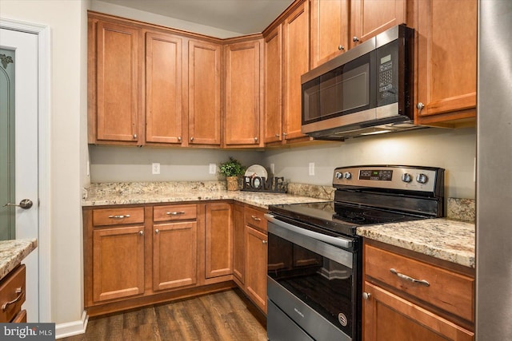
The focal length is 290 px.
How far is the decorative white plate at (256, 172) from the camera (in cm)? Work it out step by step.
Endpoints: (245, 172), (268, 174)
True span: about 25.5 cm
Span in the image = sqrt((268 - 245)^2 + (174 - 172)^2) = 23 px
Depth = focal length * true span / span in the image = 290 * 25.5 / 23 = 321.5 cm
